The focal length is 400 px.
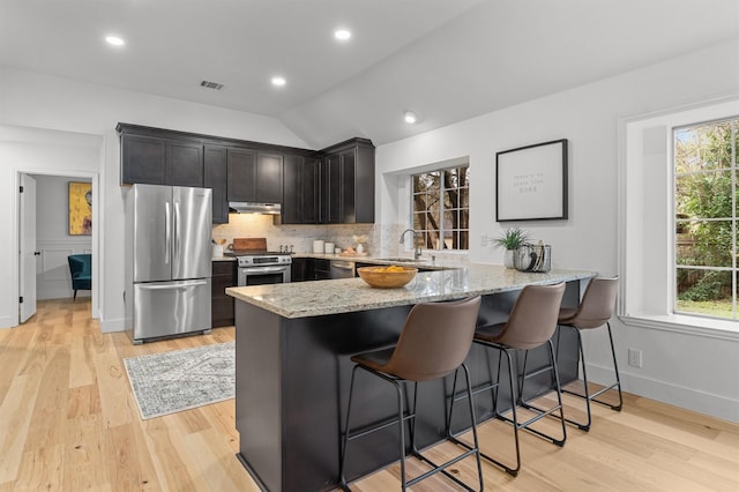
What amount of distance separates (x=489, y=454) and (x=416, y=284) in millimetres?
1001

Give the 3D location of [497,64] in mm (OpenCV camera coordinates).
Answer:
(1082, -1542, 3424)

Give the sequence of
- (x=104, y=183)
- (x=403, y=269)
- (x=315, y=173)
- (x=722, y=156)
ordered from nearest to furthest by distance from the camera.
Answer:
(x=403, y=269) → (x=722, y=156) → (x=104, y=183) → (x=315, y=173)

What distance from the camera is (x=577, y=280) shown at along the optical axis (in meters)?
3.15

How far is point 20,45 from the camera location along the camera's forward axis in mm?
3738

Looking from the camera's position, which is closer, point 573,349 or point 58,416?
point 58,416

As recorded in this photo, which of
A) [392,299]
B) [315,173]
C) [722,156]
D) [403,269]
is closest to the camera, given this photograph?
[392,299]

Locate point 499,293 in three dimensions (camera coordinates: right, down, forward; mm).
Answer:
(863, 318, 2684)

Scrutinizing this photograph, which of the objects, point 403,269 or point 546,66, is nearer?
point 403,269

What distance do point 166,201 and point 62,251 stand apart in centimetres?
414

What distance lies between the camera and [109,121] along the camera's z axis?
477 cm

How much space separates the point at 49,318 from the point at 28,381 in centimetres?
291

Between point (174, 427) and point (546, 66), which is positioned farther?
point (546, 66)

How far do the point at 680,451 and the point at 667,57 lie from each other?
250 centimetres

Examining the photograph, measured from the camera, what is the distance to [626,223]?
3004 millimetres

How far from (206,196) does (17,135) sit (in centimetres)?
235

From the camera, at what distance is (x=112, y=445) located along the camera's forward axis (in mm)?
2270

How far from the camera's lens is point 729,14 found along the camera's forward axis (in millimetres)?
2385

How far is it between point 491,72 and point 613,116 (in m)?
1.06

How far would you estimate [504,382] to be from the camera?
2719 mm

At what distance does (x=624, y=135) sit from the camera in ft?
9.80

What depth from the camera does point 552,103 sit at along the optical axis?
3.46 meters

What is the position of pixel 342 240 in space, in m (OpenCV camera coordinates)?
(-0.42, -0.08, 6.18)
